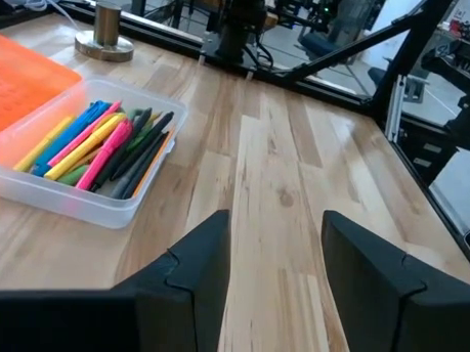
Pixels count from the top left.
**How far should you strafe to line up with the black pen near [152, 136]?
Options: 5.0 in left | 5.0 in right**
5.0 in left

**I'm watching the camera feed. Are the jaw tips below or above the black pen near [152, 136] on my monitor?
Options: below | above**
below

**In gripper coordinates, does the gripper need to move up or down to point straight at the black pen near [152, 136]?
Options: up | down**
down

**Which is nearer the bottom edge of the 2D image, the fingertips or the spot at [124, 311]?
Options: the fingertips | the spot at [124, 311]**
the spot at [124, 311]

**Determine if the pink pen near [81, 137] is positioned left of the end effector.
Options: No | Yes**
Yes

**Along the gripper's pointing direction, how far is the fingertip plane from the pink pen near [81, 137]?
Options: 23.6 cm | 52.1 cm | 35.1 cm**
23.6 cm

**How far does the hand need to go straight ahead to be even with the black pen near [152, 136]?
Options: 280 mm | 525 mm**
280 mm

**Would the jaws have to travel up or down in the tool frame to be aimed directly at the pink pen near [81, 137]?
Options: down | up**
down

